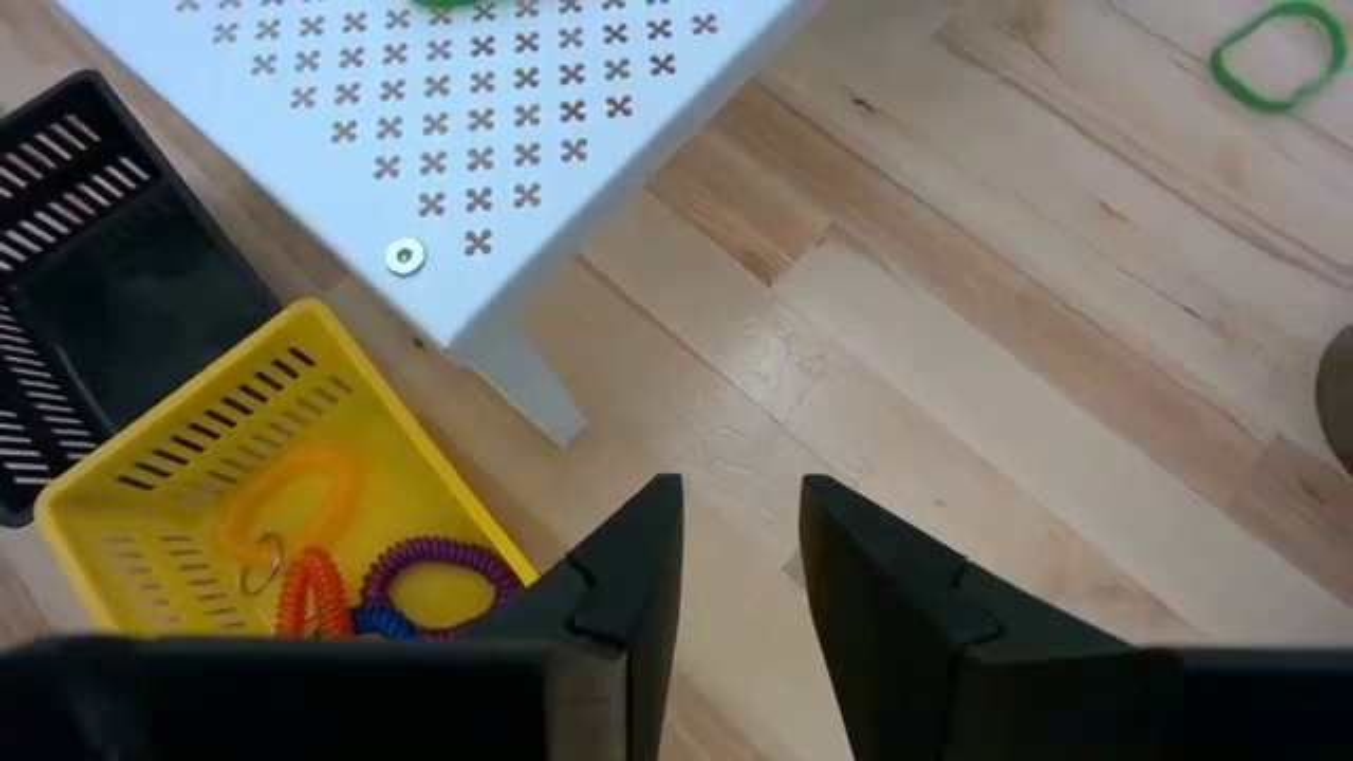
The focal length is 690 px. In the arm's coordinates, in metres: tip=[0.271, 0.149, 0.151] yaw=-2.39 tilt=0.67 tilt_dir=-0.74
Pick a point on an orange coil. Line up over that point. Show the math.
Orange coil: at (311, 571)
Where the gripper would land: (731, 560)
Error right in the image ≈ -0.152 m
Error up in the image ≈ -0.006 m
Image right, in the arm's axes = (cos(yaw), sin(yaw)) = (cos(-2.39), sin(-2.39)) = (-0.731, -0.683)
Image up, in the arm's axes = (-sin(yaw), cos(yaw)) = (0.683, -0.731)
Move = error right · image right + error up · image up = -0.152 · (-0.731, -0.683) + (-0.006) · (0.683, -0.731) = (0.107, 0.108) m
Target = tip + move = (0.271, 0.149) + (0.107, 0.108) = (0.378, 0.257) m
Length of the move = √(0.107² + 0.108²) = 0.152 m
Already lined up (within 0.02 m)? 0.152 ≥ 0.02, so no
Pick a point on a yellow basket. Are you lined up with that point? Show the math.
Yellow basket: at (292, 394)
Where the gripper would land: (731, 560)
Error right in the image ≈ -0.170 m
Error up in the image ≈ 0.061 m
Image right, in the arm's axes = (cos(yaw), sin(yaw)) = (cos(-2.39), sin(-2.39)) = (-0.731, -0.683)
Image up, in the arm's axes = (-sin(yaw), cos(yaw)) = (0.683, -0.731)
Move = error right · image right + error up · image up = -0.170 · (-0.731, -0.683) + 0.061 · (0.683, -0.731) = (0.166, 0.072) m
Target = tip + move = (0.271, 0.149) + (0.166, 0.072) = (0.437, 0.221) m
Length of the move = √(0.166² + 0.072²) = 0.181 m
Lined up (within 0.02 m)? 0.181 ≥ 0.02, so no
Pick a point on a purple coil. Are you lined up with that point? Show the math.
Purple coil: at (476, 559)
Where the gripper would land: (731, 560)
Error right in the image ≈ -0.098 m
Error up in the image ≈ 0.000 m
Image right, in the arm's axes = (cos(yaw), sin(yaw)) = (cos(-2.39), sin(-2.39)) = (-0.731, -0.683)
Image up, in the arm's axes = (-sin(yaw), cos(yaw)) = (0.683, -0.731)
Move = error right · image right + error up · image up = -0.098 · (-0.731, -0.683) + 0.000 · (0.683, -0.731) = (0.072, 0.067) m
Target = tip + move = (0.271, 0.149) + (0.072, 0.067) = (0.343, 0.216) m
Length of the move = √(0.072² + 0.067²) = 0.098 m
Lined up (within 0.02 m)? 0.098 ≥ 0.02, so no
